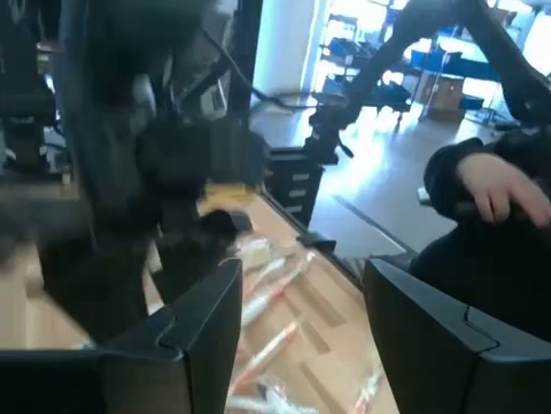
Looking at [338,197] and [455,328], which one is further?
[338,197]

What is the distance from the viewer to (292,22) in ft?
12.38

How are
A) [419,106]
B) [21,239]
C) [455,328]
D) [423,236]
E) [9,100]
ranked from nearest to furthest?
[455,328]
[21,239]
[9,100]
[423,236]
[419,106]

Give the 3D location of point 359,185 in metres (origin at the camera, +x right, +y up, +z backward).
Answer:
(0.722, 0.181, -3.183)

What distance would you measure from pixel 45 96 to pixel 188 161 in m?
0.48

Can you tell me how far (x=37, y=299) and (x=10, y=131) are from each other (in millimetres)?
316

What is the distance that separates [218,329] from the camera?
75mm

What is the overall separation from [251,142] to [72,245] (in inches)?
4.04

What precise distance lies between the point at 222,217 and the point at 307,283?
24.0 centimetres

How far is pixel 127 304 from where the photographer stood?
0.18m

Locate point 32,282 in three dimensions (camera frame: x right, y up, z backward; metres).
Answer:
(-0.262, -0.081, -0.397)

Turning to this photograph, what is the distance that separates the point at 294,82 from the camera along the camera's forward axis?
13.270ft

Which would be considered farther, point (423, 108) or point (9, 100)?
point (423, 108)

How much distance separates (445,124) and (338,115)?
5.02 meters

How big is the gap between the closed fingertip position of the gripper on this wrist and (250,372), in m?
0.27

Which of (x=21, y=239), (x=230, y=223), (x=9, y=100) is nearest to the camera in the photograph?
(x=21, y=239)

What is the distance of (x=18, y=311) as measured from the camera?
14.11 inches

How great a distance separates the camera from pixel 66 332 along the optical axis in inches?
13.60

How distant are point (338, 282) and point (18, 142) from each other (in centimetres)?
52.1

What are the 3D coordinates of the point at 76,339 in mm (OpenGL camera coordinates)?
(-185, -123, -341)

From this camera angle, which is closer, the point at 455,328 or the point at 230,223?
the point at 455,328

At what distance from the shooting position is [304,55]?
12.982 feet

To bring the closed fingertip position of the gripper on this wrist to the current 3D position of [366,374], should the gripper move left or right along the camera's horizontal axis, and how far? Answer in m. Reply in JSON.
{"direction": "right", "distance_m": 0.078}

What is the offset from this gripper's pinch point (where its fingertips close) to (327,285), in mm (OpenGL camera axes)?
(57, -80, -365)

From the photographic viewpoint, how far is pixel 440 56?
15.898 ft

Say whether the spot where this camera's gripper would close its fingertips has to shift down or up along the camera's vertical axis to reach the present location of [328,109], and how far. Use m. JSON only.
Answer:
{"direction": "up", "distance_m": 0.238}

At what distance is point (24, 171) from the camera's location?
1.919 feet
